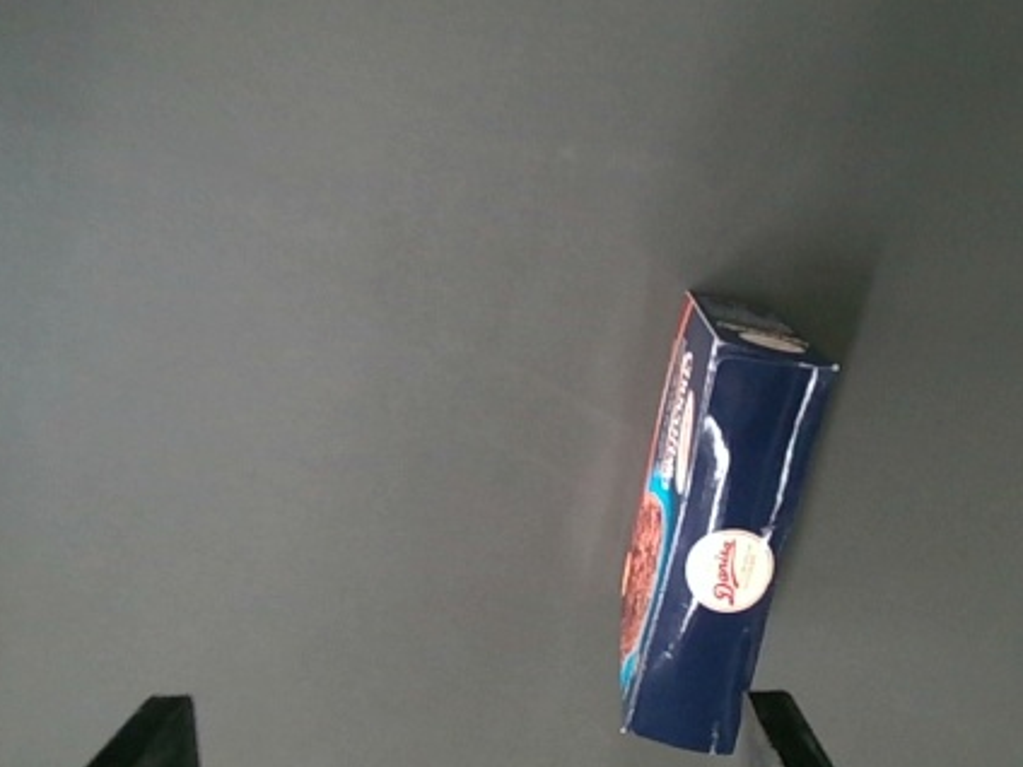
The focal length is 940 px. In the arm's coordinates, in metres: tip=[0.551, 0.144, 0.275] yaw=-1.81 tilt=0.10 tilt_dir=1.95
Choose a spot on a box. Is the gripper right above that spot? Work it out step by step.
Box: at (727, 541)
Going straight down, the gripper lands at: (549, 376)
Error right in the image ~ 0.064 m
Error up in the image ~ -0.025 m
Image right, in the arm's axes = (cos(yaw), sin(yaw)) = (cos(-1.81), sin(-1.81)) = (-0.237, -0.972)
Image up, in the arm's axes = (-sin(yaw), cos(yaw)) = (0.972, -0.237)
Move = error right * image right + error up * image up = 0.064 * (-0.237, -0.972) + (-0.025) * (0.972, -0.237) = (-0.039, -0.056) m
Target = tip + move = (0.551, 0.144) + (-0.039, -0.056) = (0.512, 0.088) m
Distance to move = sqrt((-0.039)**2 + (-0.056)**2) = 0.068 m
Lined up (within 0.02 m)? 0.068 >= 0.02, so no
